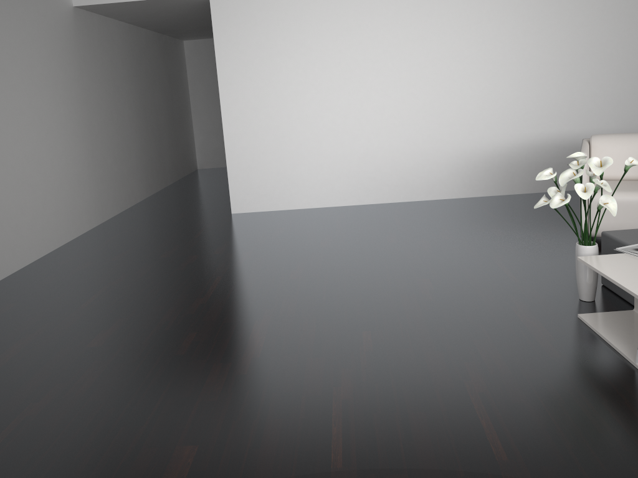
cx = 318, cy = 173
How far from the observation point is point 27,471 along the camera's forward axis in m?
1.90

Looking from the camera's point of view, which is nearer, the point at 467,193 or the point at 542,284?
the point at 542,284

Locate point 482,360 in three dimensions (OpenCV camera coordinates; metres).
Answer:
(0.72, 0.82, 2.40)

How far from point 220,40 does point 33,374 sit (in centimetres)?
379

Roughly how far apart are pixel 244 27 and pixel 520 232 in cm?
328

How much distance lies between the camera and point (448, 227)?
15.2 ft

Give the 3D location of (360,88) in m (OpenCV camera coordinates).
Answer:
(0.42, -0.86, 5.60)

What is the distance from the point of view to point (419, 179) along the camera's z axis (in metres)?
5.72

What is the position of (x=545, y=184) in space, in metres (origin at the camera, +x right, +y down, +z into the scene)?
(2.35, 0.12, 5.68)

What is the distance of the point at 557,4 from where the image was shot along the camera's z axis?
17.7ft

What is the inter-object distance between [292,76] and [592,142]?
112 inches

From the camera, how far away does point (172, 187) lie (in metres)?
8.02

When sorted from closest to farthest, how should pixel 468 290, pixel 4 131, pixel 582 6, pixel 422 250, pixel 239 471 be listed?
1. pixel 239 471
2. pixel 468 290
3. pixel 422 250
4. pixel 4 131
5. pixel 582 6

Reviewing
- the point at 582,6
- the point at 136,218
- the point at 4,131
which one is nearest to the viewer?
the point at 4,131

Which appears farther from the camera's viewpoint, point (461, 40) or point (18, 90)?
point (461, 40)

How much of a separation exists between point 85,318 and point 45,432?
117 cm

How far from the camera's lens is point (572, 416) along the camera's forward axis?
1966 mm

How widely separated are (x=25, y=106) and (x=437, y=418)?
4171 millimetres

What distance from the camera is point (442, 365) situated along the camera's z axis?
2.39m

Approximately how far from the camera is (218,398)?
2.26 m

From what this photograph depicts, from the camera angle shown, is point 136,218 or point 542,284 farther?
point 136,218

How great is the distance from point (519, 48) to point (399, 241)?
2.54m

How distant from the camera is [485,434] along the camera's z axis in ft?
6.25
